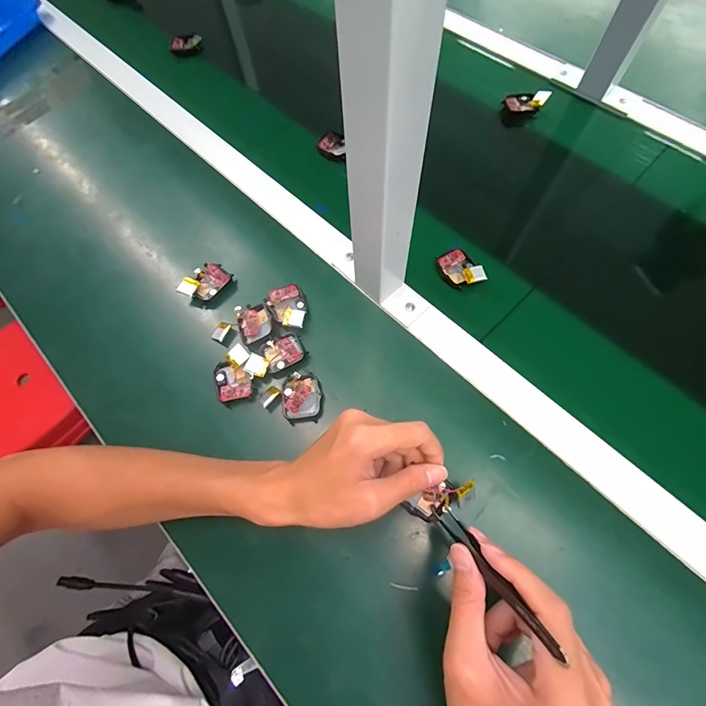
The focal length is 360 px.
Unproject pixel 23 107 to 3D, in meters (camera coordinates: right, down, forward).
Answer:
(-0.494, -0.369, 0.541)

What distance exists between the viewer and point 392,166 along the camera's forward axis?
0.782ft

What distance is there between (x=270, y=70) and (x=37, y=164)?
105.0 centimetres

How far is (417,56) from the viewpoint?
0.605 feet

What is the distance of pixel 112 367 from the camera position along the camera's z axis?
382 millimetres

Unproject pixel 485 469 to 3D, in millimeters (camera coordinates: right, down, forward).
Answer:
(121, 107, 331)

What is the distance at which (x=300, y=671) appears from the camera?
0.29 m

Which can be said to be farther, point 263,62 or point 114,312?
point 263,62

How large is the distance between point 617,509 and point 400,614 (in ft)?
0.67

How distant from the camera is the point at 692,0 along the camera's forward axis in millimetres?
566

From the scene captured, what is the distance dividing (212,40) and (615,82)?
3.685ft

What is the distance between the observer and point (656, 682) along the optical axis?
0.892 feet

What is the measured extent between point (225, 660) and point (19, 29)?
98.2 cm

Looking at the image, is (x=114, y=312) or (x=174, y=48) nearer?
(x=114, y=312)

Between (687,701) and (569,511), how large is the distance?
0.466 ft

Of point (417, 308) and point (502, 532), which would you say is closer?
point (502, 532)

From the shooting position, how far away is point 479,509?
1.047ft

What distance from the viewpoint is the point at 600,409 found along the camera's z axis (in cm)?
35.3

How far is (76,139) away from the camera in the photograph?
0.52 m

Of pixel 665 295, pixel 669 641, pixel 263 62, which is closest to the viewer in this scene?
pixel 669 641

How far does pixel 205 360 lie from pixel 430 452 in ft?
0.81

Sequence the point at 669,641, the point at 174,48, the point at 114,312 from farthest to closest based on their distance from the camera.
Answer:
1. the point at 174,48
2. the point at 114,312
3. the point at 669,641

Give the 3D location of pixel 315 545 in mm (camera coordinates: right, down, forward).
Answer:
(-33, 169, 315)
